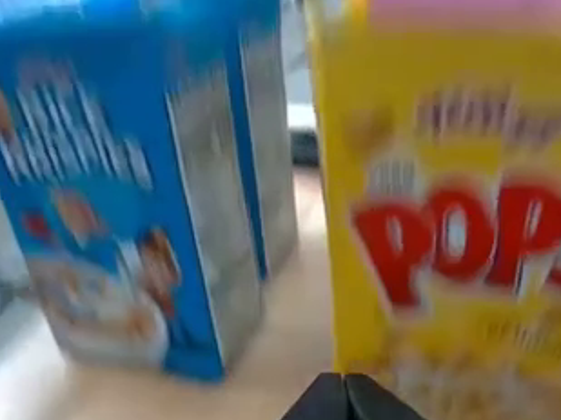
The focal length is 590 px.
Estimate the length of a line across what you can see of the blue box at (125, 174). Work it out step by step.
True span ~ 7.9 cm
Edge pixels: (1, 193), (234, 158)
Apparent span = sqrt((234 - 1)**2 + (193 - 158)**2) = 236 px
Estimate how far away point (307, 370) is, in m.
0.212
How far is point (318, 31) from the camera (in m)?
0.117
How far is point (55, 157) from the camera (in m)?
0.181
